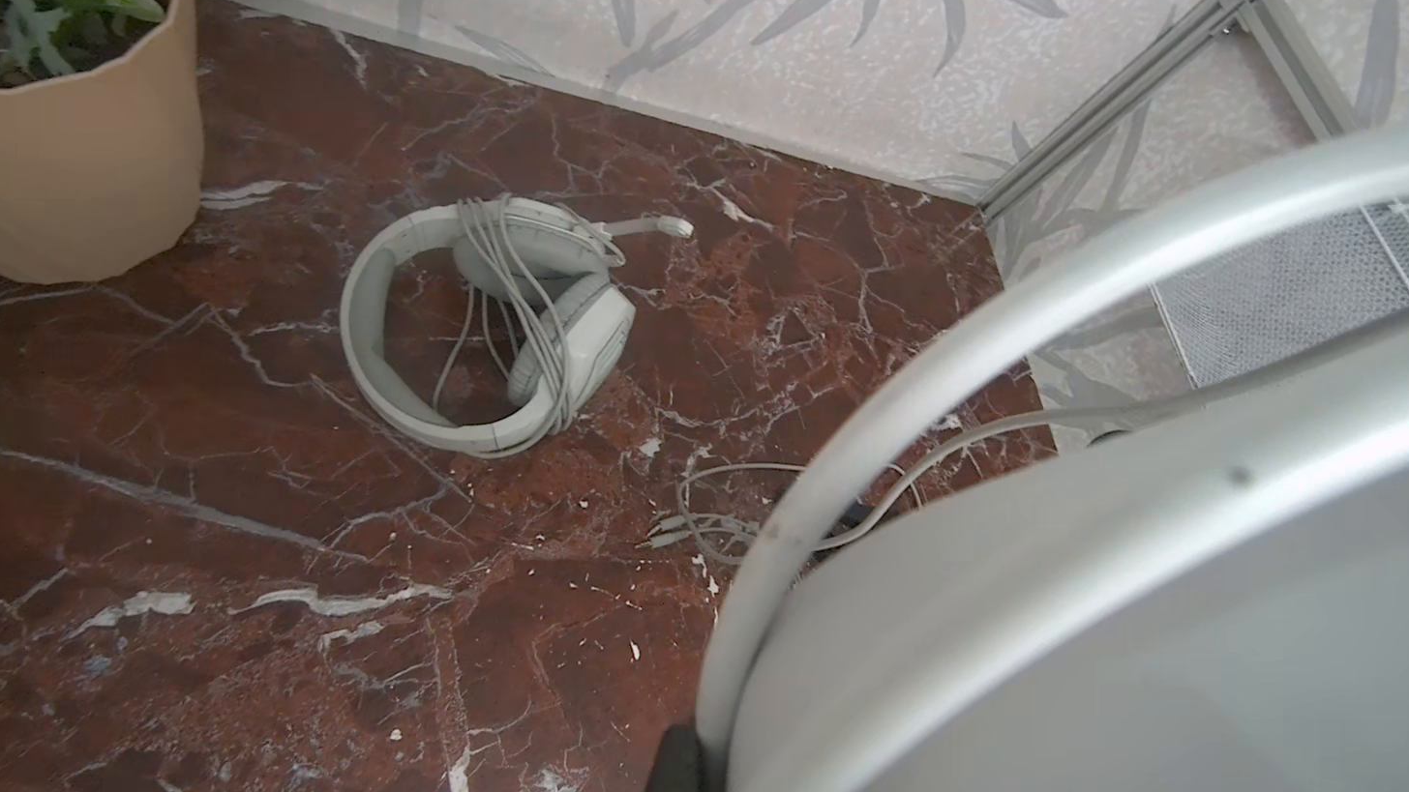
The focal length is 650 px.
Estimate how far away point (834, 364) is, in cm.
71.4
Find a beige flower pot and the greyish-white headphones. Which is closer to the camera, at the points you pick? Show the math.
Beige flower pot: at (39, 178), depth ≈ 33.1 cm
Greyish-white headphones: at (535, 259), depth ≈ 48.8 cm
Comparison: 33.1 < 48.8
Closer to the camera: beige flower pot
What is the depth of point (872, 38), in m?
0.736
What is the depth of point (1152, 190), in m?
0.812
